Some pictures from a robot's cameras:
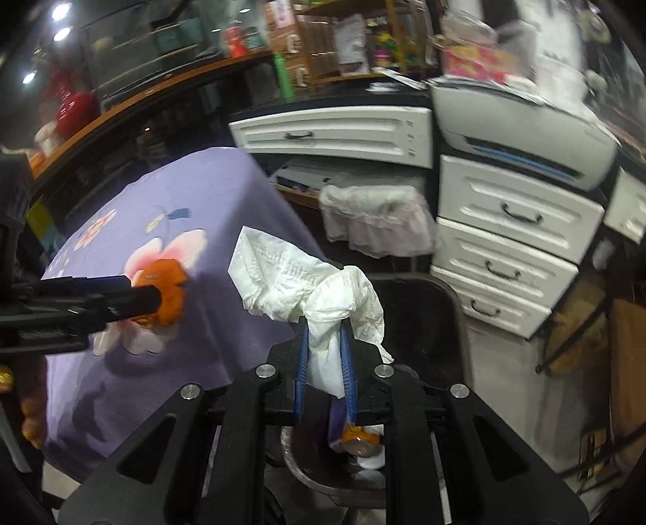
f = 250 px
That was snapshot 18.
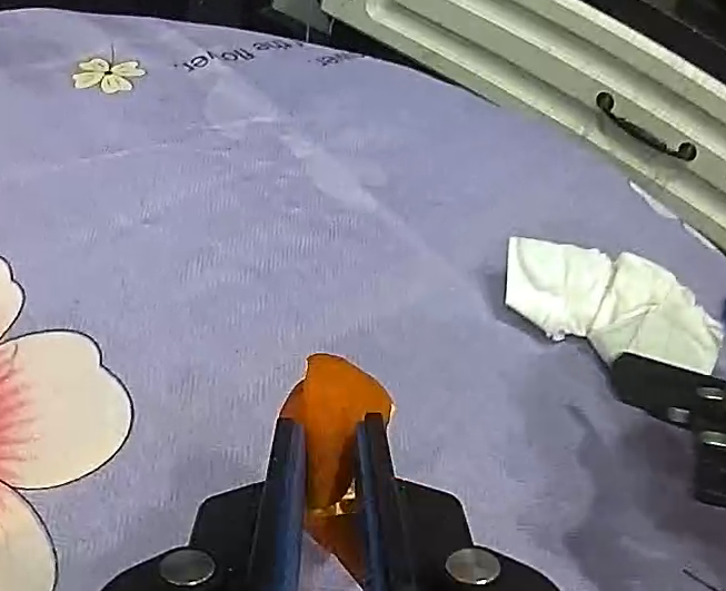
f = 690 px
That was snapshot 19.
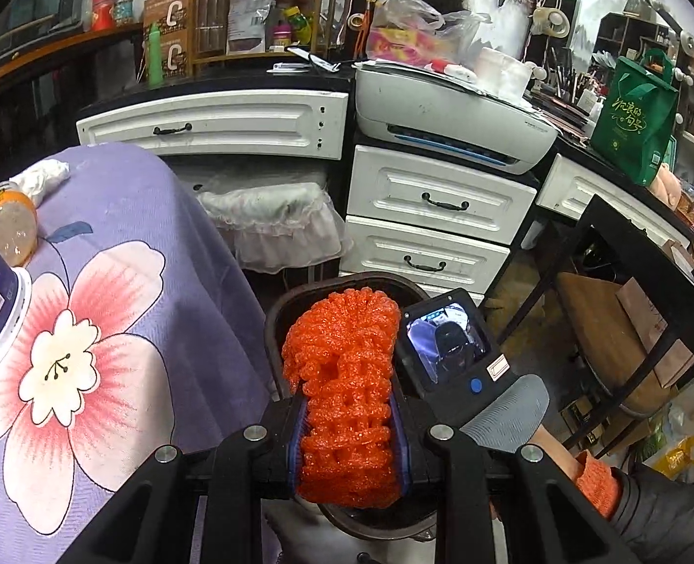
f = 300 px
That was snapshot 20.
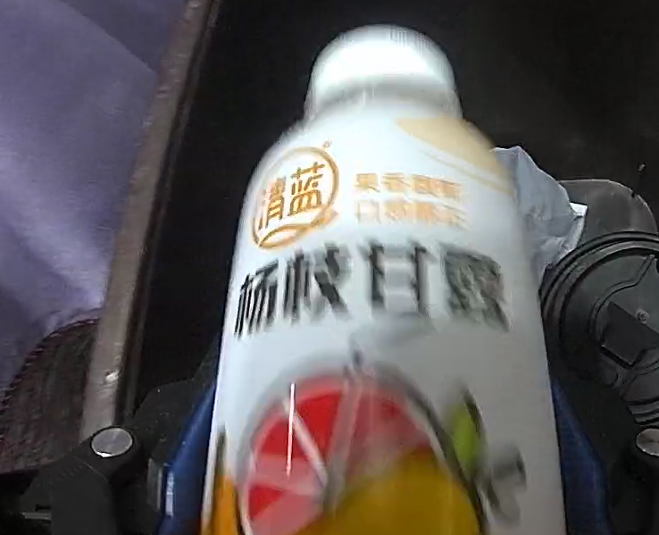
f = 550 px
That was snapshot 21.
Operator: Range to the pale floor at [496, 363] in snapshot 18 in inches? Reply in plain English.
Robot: 25.3 inches.
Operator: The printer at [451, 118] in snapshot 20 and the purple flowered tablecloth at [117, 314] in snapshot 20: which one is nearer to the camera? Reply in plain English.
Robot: The purple flowered tablecloth is nearer the lens.
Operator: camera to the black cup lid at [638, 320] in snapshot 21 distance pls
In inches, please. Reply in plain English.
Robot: Roughly 7.6 inches from the viewpoint.
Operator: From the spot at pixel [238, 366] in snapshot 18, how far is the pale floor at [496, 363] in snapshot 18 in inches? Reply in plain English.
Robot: Close to 32.7 inches.
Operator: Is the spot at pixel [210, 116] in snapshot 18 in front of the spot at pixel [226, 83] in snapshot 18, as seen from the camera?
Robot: no
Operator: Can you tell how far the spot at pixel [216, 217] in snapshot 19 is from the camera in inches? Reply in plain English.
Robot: Close to 10.9 inches.
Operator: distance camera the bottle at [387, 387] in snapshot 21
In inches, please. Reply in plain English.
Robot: Its depth is about 2.8 inches.
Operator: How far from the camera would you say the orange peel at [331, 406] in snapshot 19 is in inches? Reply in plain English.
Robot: That's 5.1 inches.
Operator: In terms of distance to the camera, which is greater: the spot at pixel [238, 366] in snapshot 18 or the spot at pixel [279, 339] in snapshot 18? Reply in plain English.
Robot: It's the spot at pixel [279, 339] in snapshot 18.
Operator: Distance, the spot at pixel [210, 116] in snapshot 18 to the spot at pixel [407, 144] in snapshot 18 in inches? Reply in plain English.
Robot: Just about 57.4 inches.
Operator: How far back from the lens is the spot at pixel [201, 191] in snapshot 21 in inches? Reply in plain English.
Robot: Maybe 6.6 inches.
